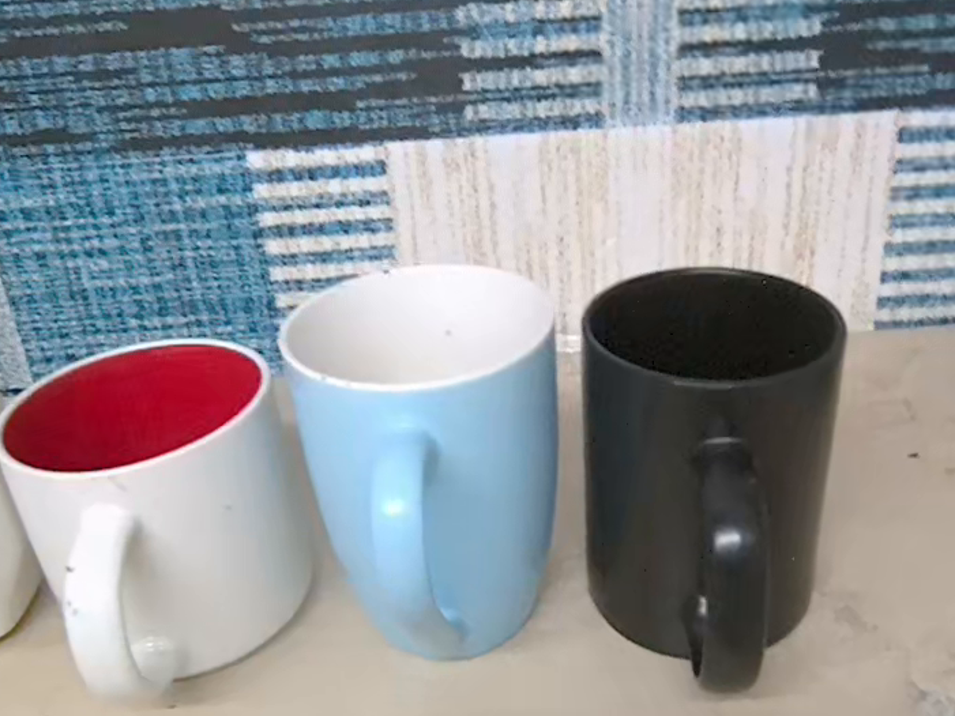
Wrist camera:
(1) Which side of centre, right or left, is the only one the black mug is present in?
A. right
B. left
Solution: A. right
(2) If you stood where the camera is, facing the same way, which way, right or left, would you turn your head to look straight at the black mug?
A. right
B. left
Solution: A. right
